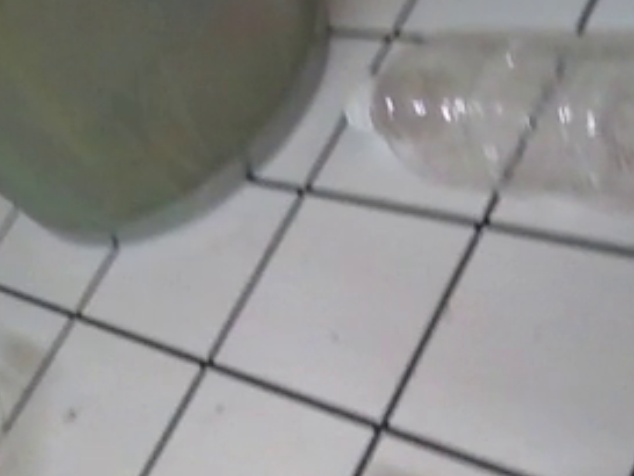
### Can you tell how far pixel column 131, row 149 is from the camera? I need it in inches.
Depth: 17.5 inches.

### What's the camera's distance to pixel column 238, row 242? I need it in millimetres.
It's 462 millimetres away.

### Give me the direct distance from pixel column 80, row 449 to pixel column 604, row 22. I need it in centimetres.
I'd say 31.7 centimetres.

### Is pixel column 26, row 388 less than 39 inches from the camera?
Yes

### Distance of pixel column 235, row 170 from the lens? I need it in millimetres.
475 millimetres.

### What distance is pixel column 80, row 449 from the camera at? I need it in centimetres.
About 43.1 centimetres.

